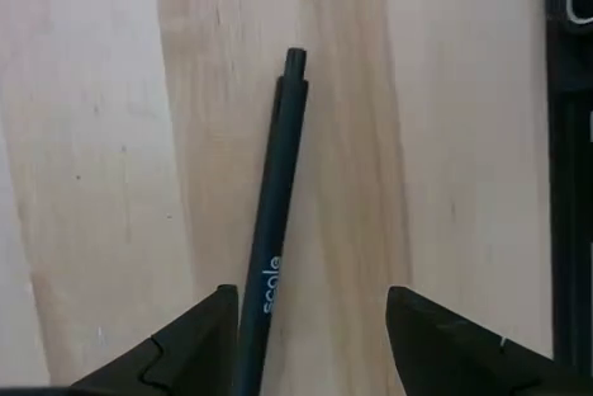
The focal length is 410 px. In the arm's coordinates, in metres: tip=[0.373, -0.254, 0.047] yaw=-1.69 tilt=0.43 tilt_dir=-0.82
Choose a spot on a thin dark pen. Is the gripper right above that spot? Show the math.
Thin dark pen: pixel (271, 229)
Where the gripper would land: (280, 286)
Offset right in the picture ≈ -0.003 m
Offset up in the picture ≈ 0.020 m
Picture right, in the arm's axes = (cos(yaw), sin(yaw)) = (cos(-1.69), sin(-1.69)) = (-0.119, -0.993)
Picture up, in the arm's axes = (-sin(yaw), cos(yaw)) = (0.993, -0.119)
Move = offset right × picture right + offset up × picture up = -0.003 × (-0.119, -0.993) + 0.020 × (0.993, -0.119) = (0.020, 0.001) m
Target = tip + move = (0.373, -0.254) + (0.020, 0.001) = (0.393, -0.253) m
Distance to move = √(0.020² + 0.001²) = 0.02002 m
Lined up (within 0.02 m)? 0.02002 ≥ 0.02, so no
